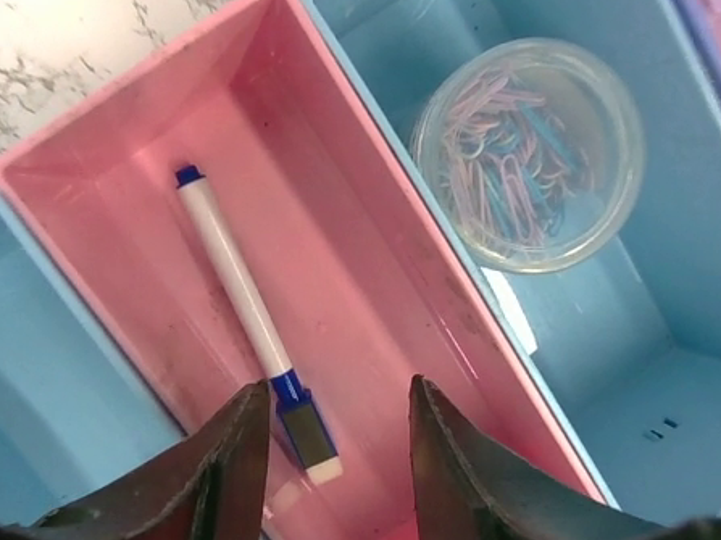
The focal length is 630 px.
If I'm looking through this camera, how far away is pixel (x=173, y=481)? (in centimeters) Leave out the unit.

8.4

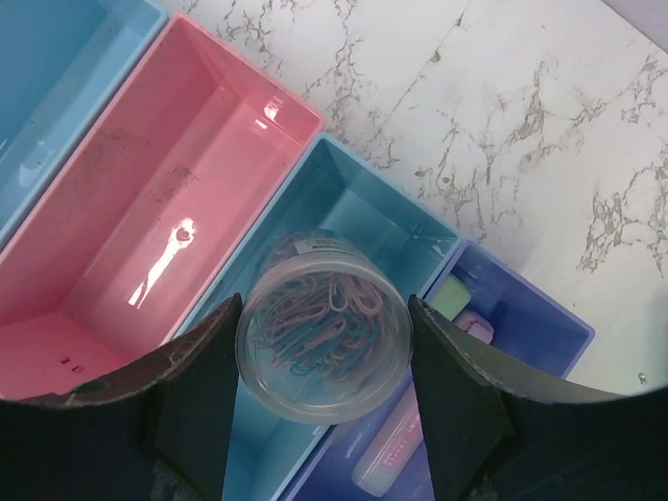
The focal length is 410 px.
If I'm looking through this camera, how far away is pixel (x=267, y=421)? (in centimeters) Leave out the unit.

23.7

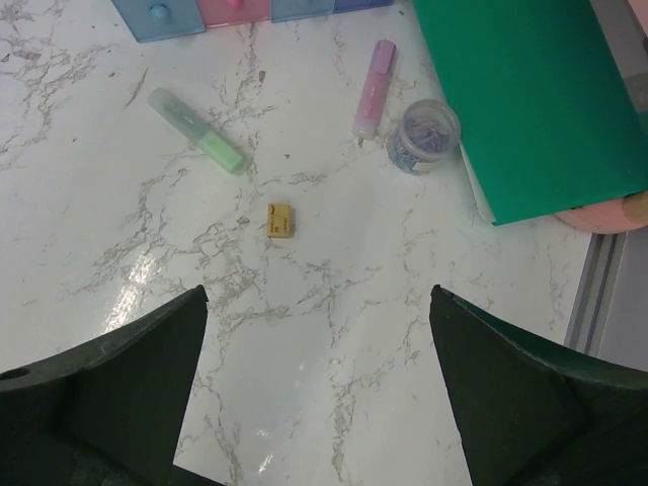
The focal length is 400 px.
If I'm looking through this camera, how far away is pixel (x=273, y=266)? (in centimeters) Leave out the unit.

39.2

